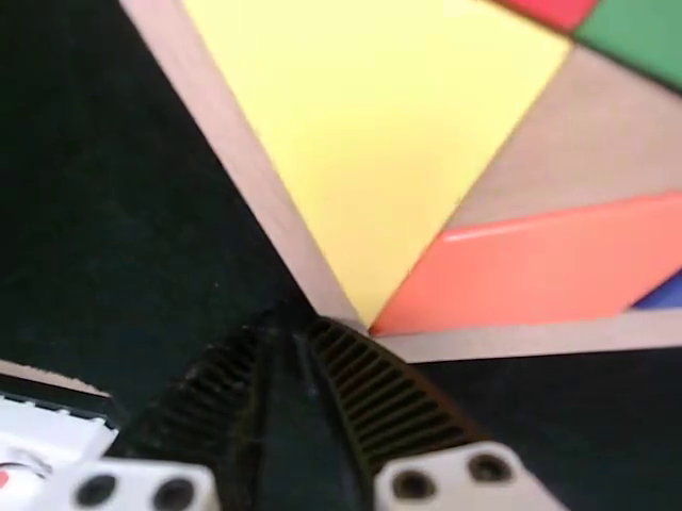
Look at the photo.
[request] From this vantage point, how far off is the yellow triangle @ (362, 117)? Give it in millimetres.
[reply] 84 millimetres
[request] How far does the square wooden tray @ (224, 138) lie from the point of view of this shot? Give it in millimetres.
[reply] 93 millimetres
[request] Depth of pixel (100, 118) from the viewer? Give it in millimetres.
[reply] 100 millimetres
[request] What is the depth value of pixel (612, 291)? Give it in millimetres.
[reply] 95 millimetres
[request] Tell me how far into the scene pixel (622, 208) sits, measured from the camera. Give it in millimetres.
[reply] 84 millimetres
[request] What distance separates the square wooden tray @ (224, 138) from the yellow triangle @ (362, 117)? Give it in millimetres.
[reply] 28 millimetres
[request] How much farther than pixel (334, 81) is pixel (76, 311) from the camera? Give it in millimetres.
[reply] 61 millimetres
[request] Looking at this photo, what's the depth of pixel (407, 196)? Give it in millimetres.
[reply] 92 millimetres
